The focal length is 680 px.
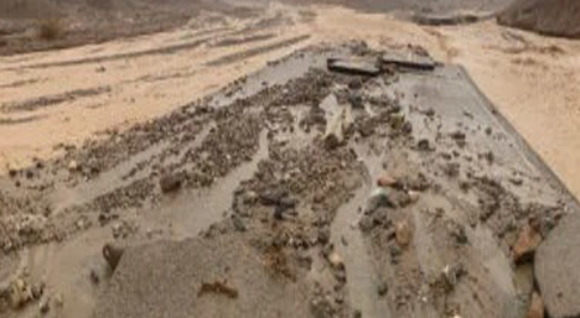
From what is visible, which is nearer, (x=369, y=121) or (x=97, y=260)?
(x=97, y=260)

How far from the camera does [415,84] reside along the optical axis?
40.5 ft

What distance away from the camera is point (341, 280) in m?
5.03

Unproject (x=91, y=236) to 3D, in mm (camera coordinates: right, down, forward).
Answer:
(-1575, 613, 5793)

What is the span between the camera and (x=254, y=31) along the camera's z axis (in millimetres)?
26521

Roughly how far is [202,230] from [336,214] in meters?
1.16

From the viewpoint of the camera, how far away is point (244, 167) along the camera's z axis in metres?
7.43

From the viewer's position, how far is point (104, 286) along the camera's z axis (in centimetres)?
493

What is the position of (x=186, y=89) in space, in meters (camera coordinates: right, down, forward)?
(-1.88, -1.29, 12.85)

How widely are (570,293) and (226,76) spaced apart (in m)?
10.7

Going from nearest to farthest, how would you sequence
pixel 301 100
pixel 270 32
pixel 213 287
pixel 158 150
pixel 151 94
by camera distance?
1. pixel 213 287
2. pixel 158 150
3. pixel 301 100
4. pixel 151 94
5. pixel 270 32

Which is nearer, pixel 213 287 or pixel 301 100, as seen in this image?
pixel 213 287

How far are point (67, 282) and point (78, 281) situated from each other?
0.24 ft

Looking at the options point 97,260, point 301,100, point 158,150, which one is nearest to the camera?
point 97,260

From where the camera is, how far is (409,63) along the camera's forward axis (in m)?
14.1

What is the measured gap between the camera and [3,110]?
1143cm

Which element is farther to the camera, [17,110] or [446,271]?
[17,110]

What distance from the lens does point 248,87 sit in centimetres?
1242

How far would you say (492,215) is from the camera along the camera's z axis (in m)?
6.12

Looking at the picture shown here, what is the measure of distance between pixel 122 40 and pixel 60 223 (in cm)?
1963

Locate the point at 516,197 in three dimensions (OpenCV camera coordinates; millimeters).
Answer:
(2228, 382, 6584)

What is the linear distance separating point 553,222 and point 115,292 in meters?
3.57

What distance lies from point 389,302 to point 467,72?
1065 centimetres
